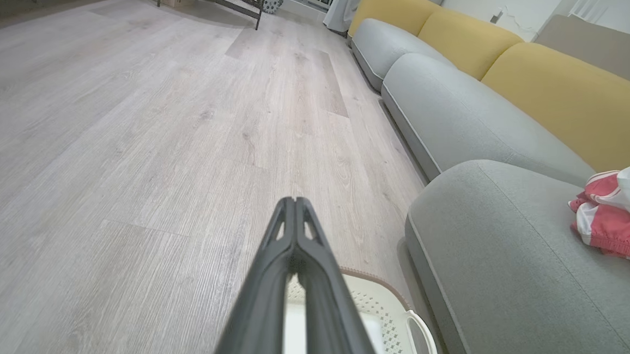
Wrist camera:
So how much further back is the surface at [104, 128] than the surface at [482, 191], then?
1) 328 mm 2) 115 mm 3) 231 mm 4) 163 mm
4
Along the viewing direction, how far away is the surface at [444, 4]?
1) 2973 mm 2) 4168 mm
1
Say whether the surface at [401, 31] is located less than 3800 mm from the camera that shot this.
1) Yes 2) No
1
